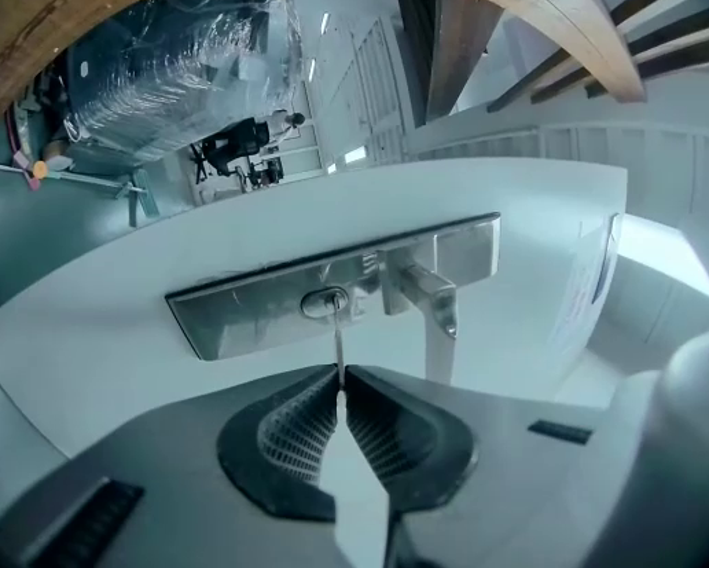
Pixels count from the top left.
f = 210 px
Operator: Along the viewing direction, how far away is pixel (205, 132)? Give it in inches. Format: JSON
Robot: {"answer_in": 26.5}
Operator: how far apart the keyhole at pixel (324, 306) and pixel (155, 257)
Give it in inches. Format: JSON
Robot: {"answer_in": 5.8}
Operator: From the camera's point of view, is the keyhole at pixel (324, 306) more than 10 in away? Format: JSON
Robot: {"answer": false}
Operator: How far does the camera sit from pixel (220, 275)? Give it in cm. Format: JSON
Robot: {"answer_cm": 14.6}
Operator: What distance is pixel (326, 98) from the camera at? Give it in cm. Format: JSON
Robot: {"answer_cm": 316.8}
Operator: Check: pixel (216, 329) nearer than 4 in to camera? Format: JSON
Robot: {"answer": false}
